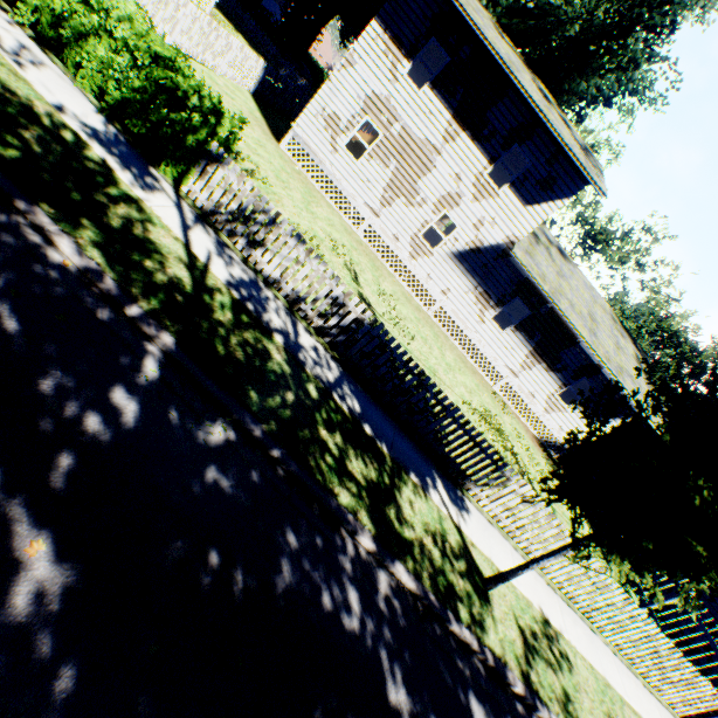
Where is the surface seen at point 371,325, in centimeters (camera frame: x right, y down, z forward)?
(27, -71, 795)

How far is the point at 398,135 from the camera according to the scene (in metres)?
15.4

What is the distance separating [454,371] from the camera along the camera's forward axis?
15196 millimetres

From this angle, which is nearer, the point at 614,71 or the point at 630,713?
the point at 630,713

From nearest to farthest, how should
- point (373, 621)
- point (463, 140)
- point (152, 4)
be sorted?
point (373, 621) < point (152, 4) < point (463, 140)

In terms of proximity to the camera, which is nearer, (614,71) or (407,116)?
(407,116)

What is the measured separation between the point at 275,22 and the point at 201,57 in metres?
44.3

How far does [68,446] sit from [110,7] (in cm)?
785

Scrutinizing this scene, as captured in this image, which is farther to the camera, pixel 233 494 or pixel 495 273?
pixel 495 273

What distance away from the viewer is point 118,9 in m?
6.65

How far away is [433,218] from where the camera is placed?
16.3 metres

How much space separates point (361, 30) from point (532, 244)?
197ft

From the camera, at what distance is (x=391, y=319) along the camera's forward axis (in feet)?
42.8

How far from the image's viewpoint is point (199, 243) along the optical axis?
6.95 meters

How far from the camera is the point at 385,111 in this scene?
15.2 m

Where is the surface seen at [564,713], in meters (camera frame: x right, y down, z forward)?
(3.47, 5.99, 6.30)

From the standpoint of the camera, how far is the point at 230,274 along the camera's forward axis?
7103 mm

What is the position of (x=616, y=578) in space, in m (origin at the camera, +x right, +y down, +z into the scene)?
(3.82, 3.24, 5.50)

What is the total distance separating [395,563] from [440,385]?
779cm

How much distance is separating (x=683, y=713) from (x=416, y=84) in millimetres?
25664

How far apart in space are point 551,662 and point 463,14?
60.0 ft

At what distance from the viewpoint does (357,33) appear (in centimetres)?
5938

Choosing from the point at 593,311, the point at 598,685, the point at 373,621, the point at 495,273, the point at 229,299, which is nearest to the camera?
the point at 373,621
